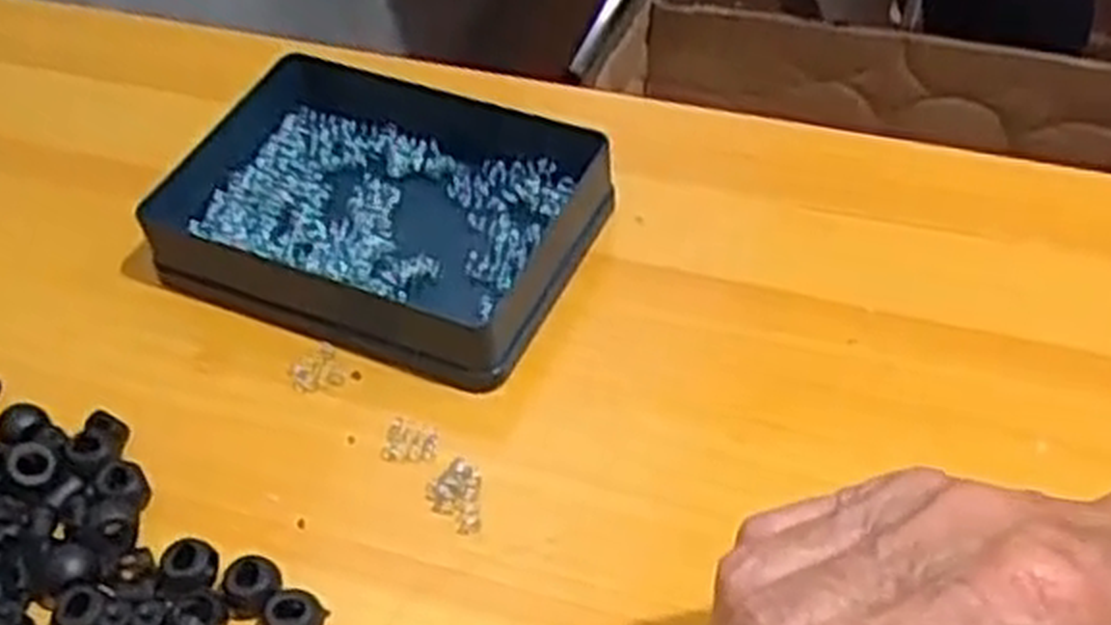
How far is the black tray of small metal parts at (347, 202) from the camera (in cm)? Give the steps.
Opposite edges: (196, 145), (572, 274)
Physical size ≈ 15.1 cm
Size in pixels = √((572 - 196)² + (274 - 145)²) = 398 px
Focal length ≈ 1160 px
Distance from the camera = focal length · physical size / size in pixels = 1160 · 15.1 / 398 = 44.0 cm
